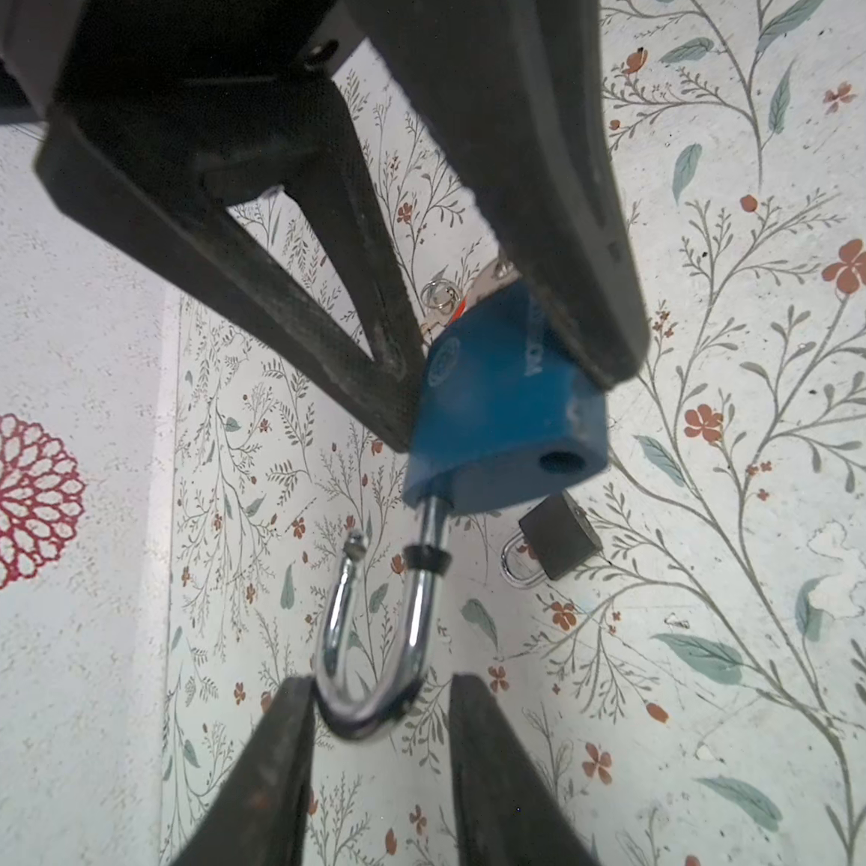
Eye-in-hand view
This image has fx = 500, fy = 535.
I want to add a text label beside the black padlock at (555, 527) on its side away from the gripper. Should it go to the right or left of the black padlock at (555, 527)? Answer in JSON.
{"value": "right"}
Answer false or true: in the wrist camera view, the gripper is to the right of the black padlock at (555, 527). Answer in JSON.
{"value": "false"}
